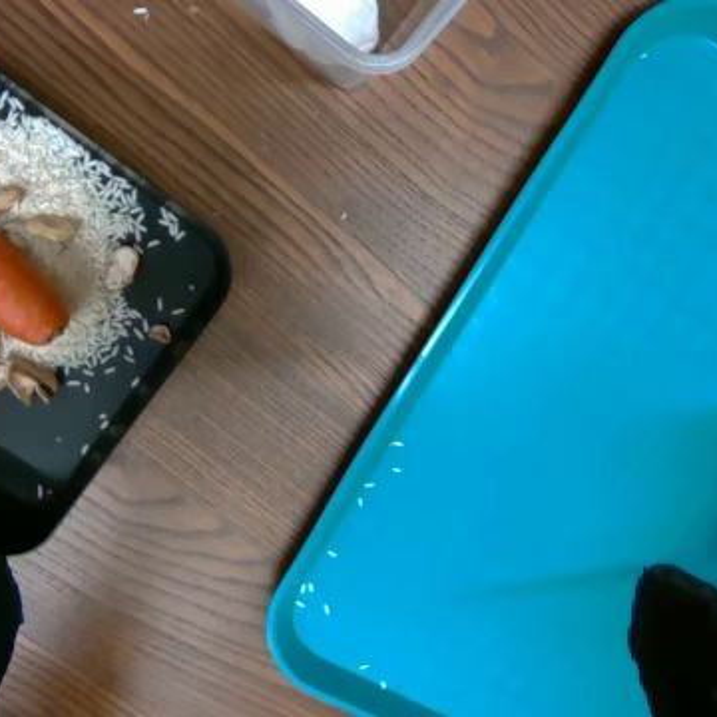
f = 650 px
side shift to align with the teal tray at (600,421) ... 14.8 cm right
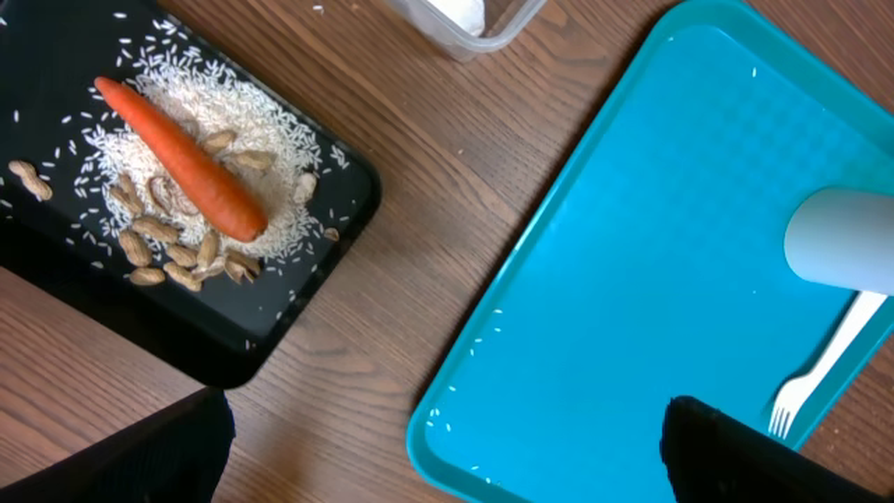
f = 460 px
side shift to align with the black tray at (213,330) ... 17.2 cm left
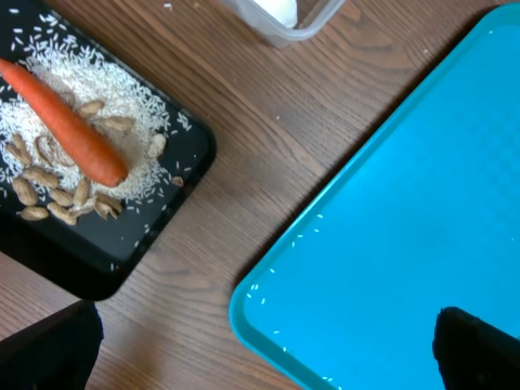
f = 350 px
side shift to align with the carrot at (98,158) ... 13.6 cm left
